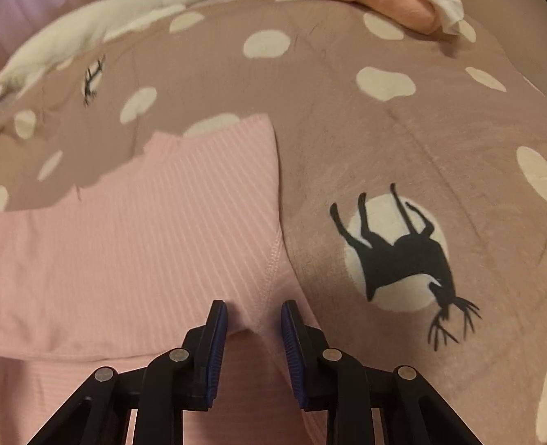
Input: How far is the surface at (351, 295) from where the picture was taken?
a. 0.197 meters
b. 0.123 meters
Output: b. 0.123 meters
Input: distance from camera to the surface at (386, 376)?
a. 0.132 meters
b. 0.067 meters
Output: b. 0.067 meters
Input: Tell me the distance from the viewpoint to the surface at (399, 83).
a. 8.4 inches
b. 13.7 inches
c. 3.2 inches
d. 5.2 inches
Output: a. 8.4 inches
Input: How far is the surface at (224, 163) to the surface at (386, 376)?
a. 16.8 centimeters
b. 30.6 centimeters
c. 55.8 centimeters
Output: a. 16.8 centimeters
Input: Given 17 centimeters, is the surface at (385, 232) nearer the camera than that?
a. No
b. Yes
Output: b. Yes
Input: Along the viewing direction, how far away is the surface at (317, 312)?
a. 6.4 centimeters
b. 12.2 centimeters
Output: b. 12.2 centimeters
